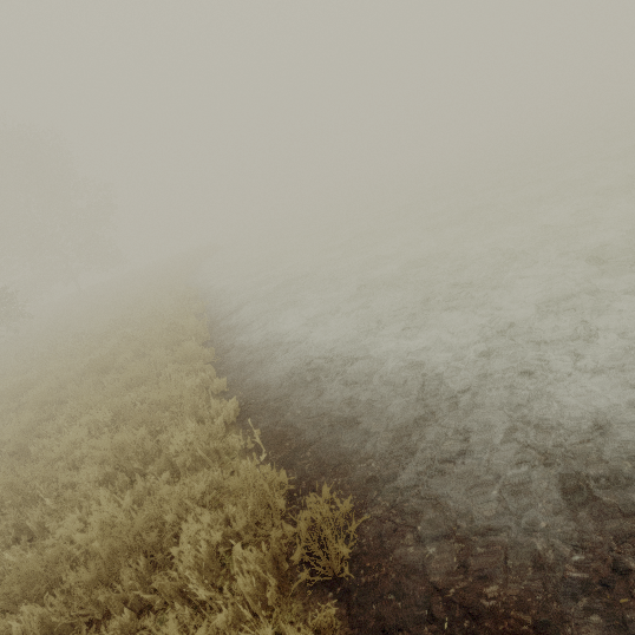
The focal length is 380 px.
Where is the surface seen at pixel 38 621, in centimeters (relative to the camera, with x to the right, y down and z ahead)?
(-235, 256, 347)

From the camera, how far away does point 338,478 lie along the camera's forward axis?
13.5ft

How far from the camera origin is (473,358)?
5.30m

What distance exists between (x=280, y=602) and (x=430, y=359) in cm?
365

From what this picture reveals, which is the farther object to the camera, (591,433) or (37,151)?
(37,151)

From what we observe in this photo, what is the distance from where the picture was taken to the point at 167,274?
25045mm

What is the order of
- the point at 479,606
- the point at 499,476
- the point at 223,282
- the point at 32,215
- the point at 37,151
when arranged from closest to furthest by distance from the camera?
1. the point at 479,606
2. the point at 499,476
3. the point at 223,282
4. the point at 37,151
5. the point at 32,215

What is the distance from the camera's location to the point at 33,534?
16.9ft

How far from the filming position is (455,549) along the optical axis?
2.99 meters

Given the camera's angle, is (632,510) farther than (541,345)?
No

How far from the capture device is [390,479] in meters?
3.85

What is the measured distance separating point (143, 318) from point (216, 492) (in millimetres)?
11466

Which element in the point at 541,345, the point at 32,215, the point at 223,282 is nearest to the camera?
the point at 541,345

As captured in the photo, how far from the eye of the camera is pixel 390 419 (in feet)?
15.4

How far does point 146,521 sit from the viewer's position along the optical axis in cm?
395

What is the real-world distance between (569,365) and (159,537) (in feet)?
16.2

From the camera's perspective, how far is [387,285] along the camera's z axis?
31.8 feet

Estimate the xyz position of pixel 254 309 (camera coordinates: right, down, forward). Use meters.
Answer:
(-1.91, -0.27, 11.72)

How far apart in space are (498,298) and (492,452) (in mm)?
3905

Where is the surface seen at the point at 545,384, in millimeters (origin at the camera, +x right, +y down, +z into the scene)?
(2664, 766, 4314)

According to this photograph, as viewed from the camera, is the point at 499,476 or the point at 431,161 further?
the point at 431,161
